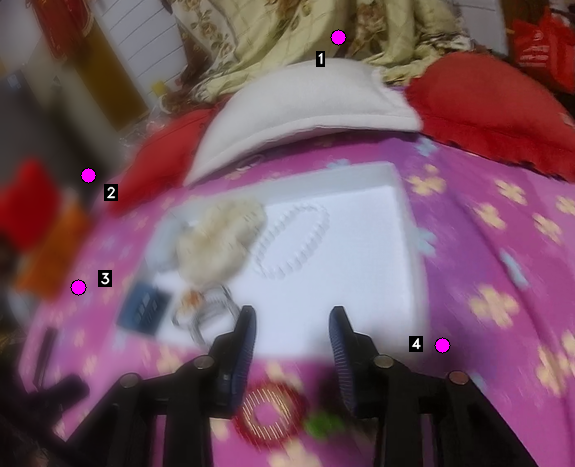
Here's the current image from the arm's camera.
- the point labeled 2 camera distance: 46 inches
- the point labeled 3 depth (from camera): 17 inches
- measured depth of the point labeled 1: 25 inches
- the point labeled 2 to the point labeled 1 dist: 59 inches
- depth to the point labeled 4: 6 inches
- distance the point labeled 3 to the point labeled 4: 26 inches
